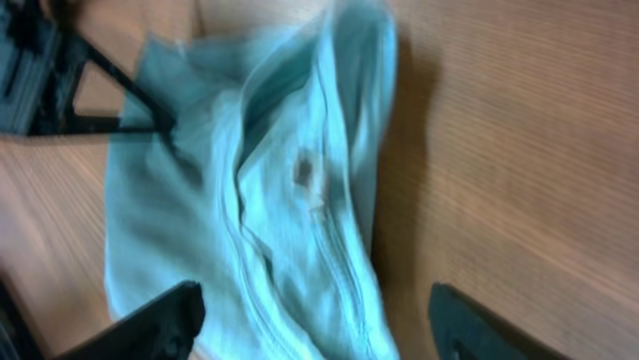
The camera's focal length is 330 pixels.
Prompt: Distance between the spot at (199, 260) and the shirt at (260, 200) please
[m] Return JSON.
Response: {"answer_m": 0.061}

Prompt: More than 0.3 m between the camera and the shirt at (260, 200)? Return JSON.
Response: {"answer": false}

Prompt: Tell me the distance between the camera and the spot at (41, 220). [m] Return JSON.
Response: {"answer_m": 0.367}

Prompt: Of the spot at (199, 260) and the spot at (539, 41), which lies nearer to the camera? Return JSON.
Response: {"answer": "spot at (539, 41)"}

Prompt: Guess how far the spot at (169, 153) is from the lens. [m] Return JSON.
Response: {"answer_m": 0.216}

Prompt: What's the straight distance from the spot at (363, 287) over to the spot at (539, 41) (m)? Return JSON.
Response: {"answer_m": 0.139}

